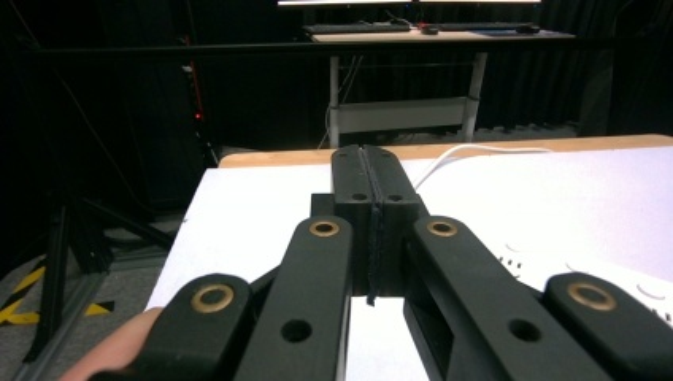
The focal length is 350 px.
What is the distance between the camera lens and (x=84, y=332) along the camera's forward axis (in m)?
1.086

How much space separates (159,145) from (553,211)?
1362mm

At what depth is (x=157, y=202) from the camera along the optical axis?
1425 millimetres

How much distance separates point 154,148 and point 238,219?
3.827 ft

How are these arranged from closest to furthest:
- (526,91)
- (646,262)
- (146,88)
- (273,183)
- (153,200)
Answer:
1. (646,262)
2. (273,183)
3. (146,88)
4. (153,200)
5. (526,91)

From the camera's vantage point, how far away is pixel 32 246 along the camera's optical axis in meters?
1.255

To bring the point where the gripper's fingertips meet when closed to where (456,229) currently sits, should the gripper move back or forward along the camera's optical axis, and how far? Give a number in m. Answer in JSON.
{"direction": "back", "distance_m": 0.034}

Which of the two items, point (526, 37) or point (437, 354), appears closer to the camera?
point (437, 354)

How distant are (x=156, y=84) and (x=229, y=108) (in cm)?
82.3

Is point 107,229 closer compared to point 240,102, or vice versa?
point 107,229

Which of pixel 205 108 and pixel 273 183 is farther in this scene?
pixel 205 108

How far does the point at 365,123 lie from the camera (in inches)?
77.48

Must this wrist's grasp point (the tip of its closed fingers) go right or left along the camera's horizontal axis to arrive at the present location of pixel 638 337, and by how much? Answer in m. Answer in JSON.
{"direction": "right", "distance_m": 0.035}

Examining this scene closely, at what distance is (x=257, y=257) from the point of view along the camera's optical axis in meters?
0.310

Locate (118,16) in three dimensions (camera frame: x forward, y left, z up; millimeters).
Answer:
(1154, 738, 589)

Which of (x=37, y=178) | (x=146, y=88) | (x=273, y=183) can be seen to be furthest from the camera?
(x=146, y=88)

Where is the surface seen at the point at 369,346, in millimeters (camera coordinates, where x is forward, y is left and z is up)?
(230, -22, -105)

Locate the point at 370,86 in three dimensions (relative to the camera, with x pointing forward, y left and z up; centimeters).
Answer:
(230.4, -22.7, 69.8)

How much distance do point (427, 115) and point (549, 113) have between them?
4.525ft

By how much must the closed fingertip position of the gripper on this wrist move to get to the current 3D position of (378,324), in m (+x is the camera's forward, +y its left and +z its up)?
(0.135, -0.020, -0.094)

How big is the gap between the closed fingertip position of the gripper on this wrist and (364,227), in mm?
23

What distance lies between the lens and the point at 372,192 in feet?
0.308

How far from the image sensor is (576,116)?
8.959ft

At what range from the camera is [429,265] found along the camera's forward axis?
0.070m

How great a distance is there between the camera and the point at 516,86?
2.567 meters

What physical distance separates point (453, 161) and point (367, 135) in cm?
174.1

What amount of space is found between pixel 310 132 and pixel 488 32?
110.9cm
